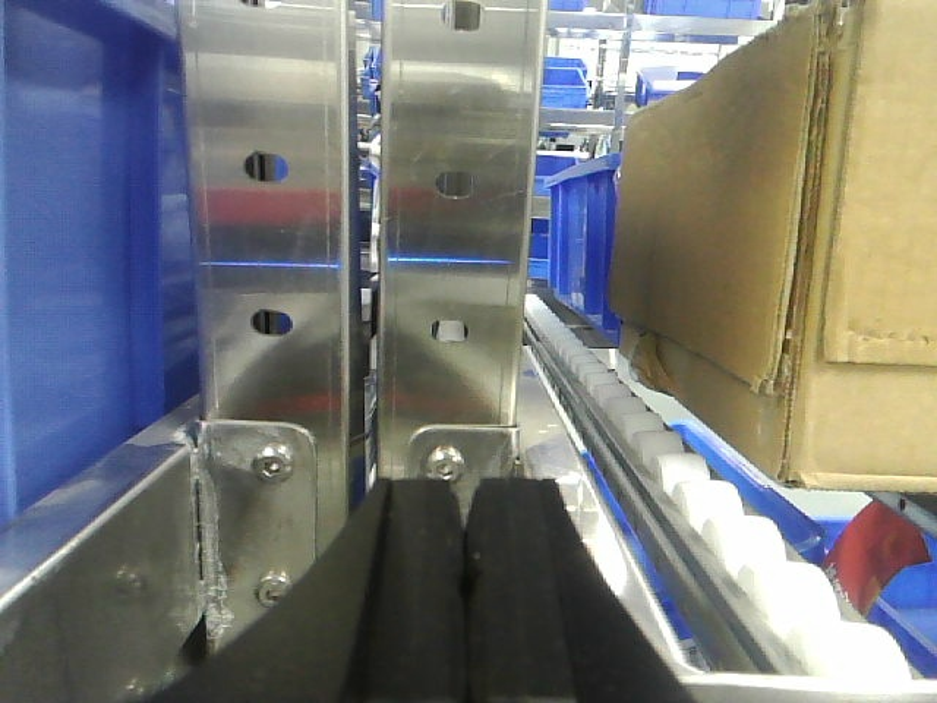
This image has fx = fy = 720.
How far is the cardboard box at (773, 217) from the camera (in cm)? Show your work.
Real span ≈ 18.1 cm
Endpoints: (773, 30), (773, 475)
Span in the image = 475 − 30 = 445 px
Distance from the camera = focal length × real span / span in the image = 720 × 18.1 / 445 = 29.3 cm
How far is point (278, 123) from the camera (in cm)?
21.6
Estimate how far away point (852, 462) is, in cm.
27.8
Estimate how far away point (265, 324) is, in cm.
23.6
